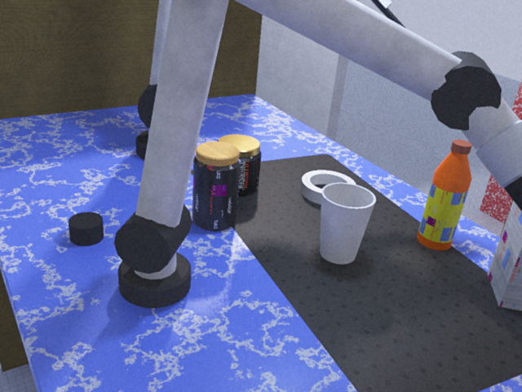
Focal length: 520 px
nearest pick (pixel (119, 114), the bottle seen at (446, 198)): The bottle seen at (446, 198).
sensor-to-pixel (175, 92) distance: 0.567 m.
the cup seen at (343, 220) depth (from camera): 0.777 m.
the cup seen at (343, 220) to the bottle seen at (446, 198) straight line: 0.191 m.
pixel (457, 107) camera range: 0.602 m.
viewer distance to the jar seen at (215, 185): 0.829 m.
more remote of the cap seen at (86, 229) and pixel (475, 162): Pixel (475, 162).
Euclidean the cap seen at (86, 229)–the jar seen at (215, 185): 0.208 m.
